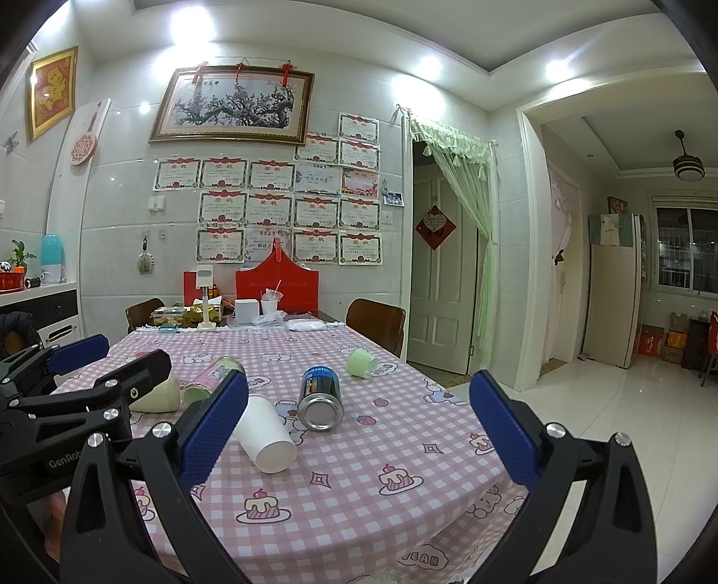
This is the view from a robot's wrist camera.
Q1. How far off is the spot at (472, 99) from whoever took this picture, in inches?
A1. 73.6 inches

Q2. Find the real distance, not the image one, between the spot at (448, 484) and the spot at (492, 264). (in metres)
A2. 2.182 metres

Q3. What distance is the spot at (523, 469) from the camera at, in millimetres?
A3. 63 millimetres

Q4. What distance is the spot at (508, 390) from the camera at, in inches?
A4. 77.5 inches

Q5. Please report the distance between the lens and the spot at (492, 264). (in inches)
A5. 83.3 inches

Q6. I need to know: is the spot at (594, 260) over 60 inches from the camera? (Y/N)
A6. Y

